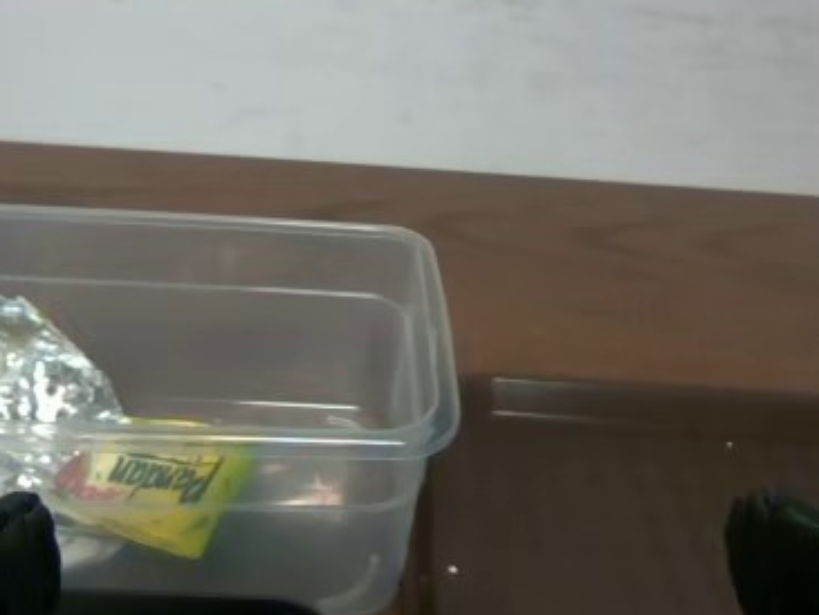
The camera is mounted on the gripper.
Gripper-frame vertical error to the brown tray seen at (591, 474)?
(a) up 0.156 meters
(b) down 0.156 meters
b
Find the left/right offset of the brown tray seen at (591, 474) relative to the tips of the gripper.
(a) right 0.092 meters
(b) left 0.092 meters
a
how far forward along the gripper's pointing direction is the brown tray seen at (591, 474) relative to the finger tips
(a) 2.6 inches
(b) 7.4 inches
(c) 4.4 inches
b
